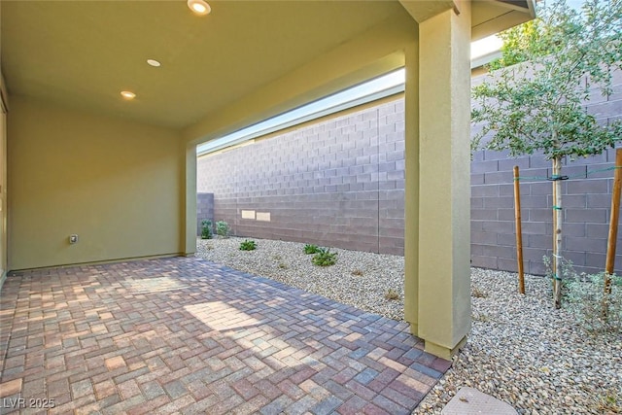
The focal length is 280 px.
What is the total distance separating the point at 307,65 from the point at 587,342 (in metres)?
3.66

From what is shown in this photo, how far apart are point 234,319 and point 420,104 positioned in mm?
2524

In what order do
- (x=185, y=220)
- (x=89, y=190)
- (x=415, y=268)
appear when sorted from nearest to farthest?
(x=415, y=268) → (x=89, y=190) → (x=185, y=220)

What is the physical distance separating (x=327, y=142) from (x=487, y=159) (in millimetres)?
3542

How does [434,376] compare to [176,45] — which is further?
[176,45]

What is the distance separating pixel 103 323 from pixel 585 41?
5.28 meters

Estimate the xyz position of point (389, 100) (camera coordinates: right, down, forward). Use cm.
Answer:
(161, -220, 578)

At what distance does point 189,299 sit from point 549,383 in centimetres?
331

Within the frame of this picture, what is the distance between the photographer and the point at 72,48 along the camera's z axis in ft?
9.73

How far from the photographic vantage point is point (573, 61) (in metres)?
2.74

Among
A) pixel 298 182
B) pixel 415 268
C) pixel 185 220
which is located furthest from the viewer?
pixel 298 182

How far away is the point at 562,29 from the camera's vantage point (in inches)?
108

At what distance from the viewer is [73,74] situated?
3.57 meters

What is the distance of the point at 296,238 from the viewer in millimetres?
7555

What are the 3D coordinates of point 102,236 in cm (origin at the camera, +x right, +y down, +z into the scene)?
(-384, 54, 517)

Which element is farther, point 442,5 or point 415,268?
point 415,268

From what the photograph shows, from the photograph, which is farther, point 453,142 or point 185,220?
point 185,220

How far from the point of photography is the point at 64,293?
11.4 feet

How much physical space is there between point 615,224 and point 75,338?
4.85 metres

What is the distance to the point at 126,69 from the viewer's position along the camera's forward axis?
3.42 metres

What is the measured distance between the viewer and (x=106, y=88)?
399 cm

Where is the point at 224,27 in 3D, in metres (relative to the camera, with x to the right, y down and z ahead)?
(-0.83, -1.71, 2.66)

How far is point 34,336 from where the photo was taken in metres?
2.37
